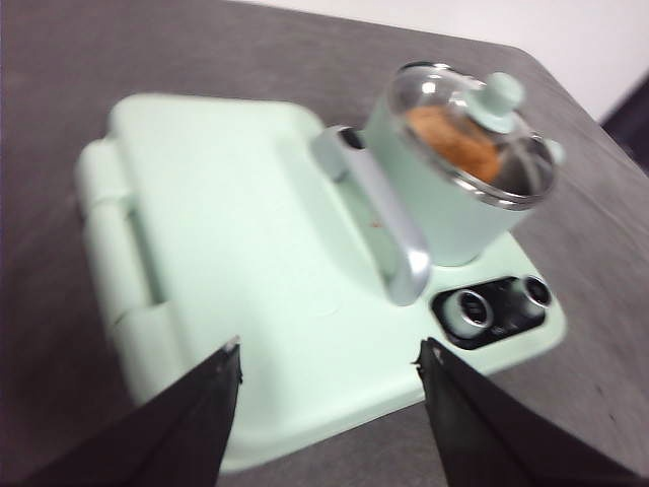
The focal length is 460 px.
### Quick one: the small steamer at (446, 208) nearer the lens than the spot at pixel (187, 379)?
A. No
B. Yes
A

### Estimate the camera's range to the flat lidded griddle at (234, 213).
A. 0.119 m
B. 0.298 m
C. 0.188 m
B

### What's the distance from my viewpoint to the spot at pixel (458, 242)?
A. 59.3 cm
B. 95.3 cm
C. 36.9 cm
C

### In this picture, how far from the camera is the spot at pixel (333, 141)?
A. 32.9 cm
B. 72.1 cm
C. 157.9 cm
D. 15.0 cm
A

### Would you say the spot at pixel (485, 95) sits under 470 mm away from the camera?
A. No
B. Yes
B

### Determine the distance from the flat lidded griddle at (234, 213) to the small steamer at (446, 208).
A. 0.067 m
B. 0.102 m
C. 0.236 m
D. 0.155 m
D

